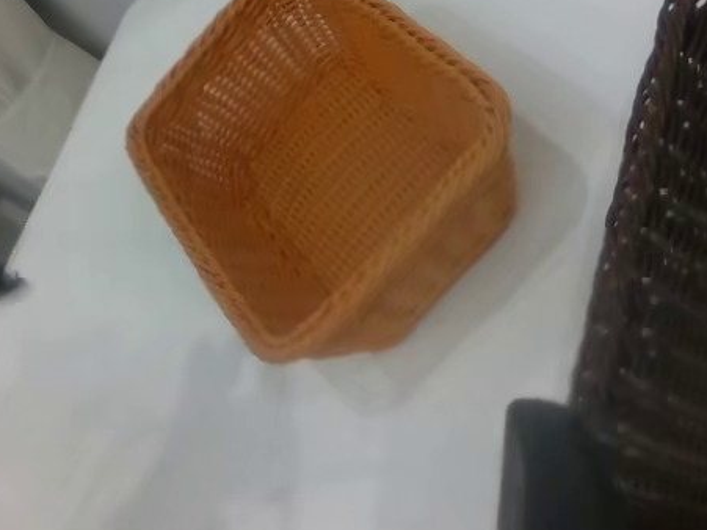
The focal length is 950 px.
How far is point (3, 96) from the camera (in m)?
1.269
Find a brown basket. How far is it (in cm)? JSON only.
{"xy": [322, 154], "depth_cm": 69.2}
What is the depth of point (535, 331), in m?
0.506
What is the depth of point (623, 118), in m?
0.526
